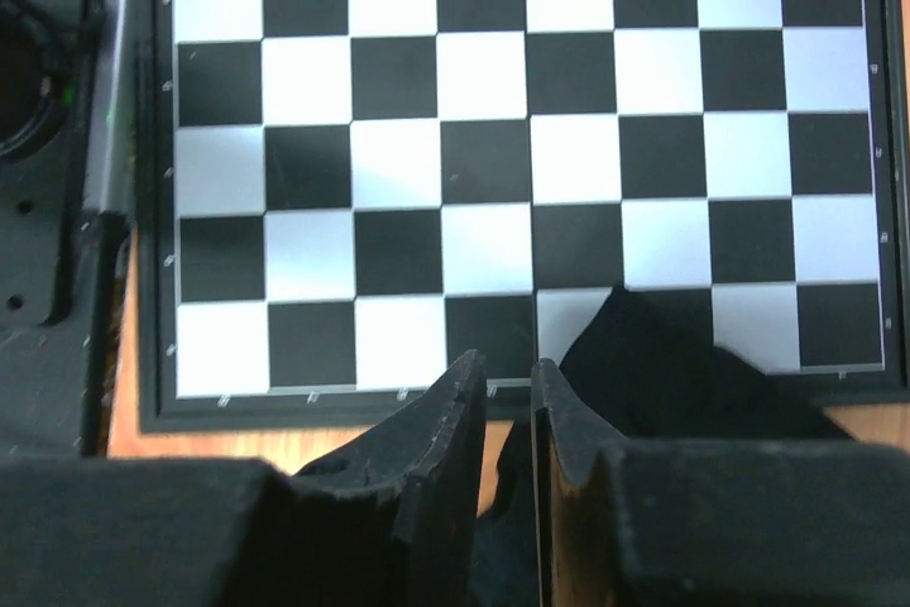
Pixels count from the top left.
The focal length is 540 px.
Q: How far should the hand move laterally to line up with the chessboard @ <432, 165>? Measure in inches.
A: About 1.3 inches to the left, I think.
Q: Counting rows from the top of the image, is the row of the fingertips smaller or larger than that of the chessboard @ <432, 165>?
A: The row number is larger for the fingertips.
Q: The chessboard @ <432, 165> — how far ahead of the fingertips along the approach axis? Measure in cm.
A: 10.0 centimeters along the approach axis.
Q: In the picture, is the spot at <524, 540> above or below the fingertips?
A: In the picture, the spot at <524, 540> is below the fingertips.
